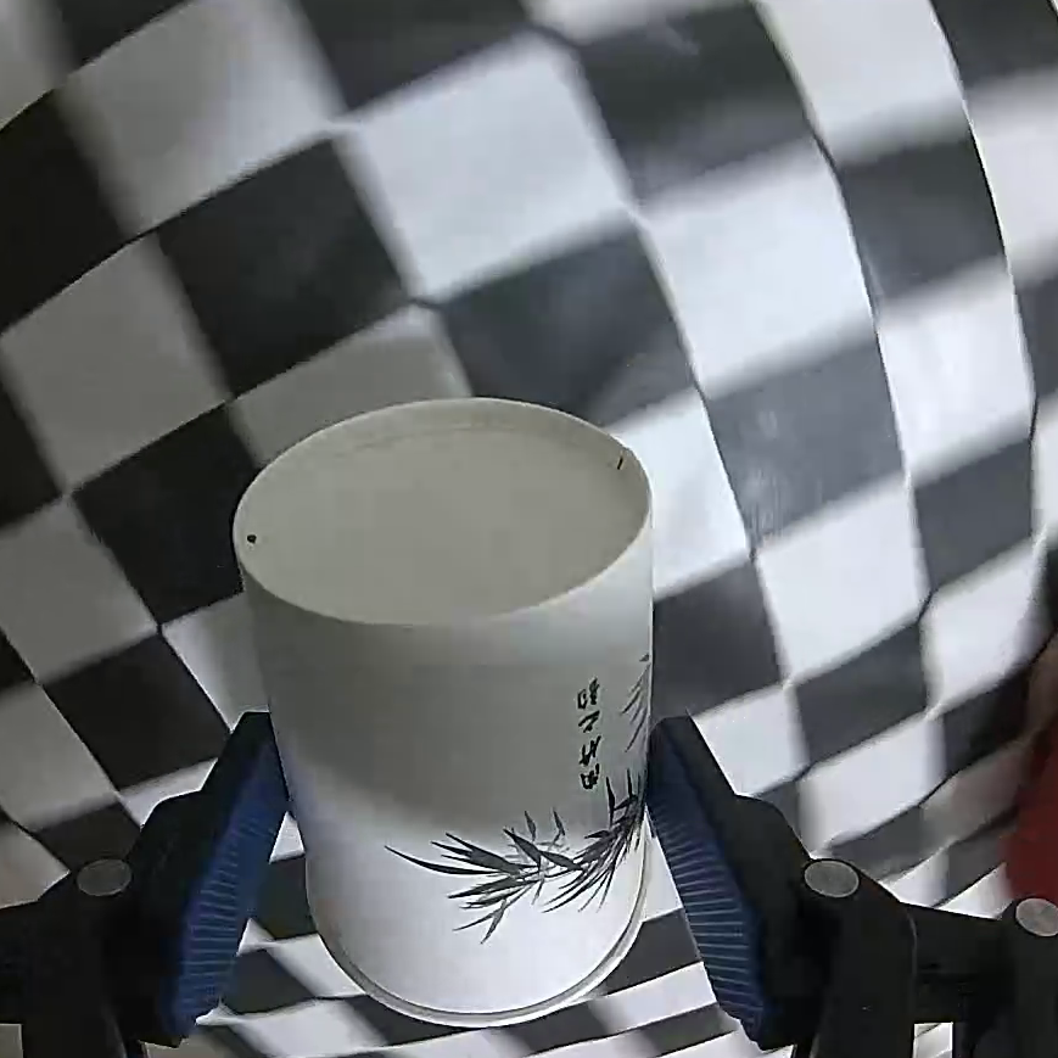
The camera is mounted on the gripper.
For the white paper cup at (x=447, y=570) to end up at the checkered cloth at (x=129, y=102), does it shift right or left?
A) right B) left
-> B) left
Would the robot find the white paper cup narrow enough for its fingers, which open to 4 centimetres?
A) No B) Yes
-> A) No
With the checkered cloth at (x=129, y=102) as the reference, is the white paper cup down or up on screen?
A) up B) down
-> B) down
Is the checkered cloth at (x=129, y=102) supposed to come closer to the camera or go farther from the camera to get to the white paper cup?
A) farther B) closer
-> B) closer
